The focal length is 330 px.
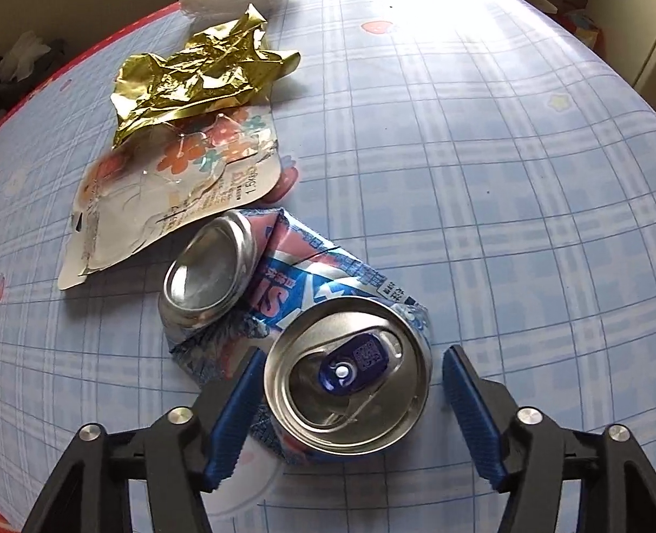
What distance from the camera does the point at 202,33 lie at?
213 mm

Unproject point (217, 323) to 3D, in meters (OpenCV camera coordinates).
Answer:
(-0.046, 0.023, 0.131)

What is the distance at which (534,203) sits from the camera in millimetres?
135

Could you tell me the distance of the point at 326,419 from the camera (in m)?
0.103

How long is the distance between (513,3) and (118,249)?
351 millimetres

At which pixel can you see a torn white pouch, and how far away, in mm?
(165, 191), 169 mm

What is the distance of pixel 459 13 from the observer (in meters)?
0.200

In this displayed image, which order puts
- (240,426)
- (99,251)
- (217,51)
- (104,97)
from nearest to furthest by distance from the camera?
(240,426) < (99,251) < (217,51) < (104,97)

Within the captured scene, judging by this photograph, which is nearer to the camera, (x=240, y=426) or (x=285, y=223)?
(x=240, y=426)

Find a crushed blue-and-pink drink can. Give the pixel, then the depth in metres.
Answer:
(300, 294), 0.124 metres

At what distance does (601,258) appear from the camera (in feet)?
0.374

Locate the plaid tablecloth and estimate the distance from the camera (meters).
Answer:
(517,175), 0.142 meters

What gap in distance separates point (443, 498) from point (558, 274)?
0.107m

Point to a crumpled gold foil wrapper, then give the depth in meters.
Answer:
(192, 78), 0.198 meters

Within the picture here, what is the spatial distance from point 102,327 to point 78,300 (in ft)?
0.111

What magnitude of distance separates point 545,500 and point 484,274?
0.101 meters

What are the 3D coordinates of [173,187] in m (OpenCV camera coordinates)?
(-0.087, -0.044, 0.169)

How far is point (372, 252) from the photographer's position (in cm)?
14.3

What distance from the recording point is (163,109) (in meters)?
0.187

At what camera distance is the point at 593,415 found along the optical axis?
3.76 inches

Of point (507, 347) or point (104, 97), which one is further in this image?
point (104, 97)
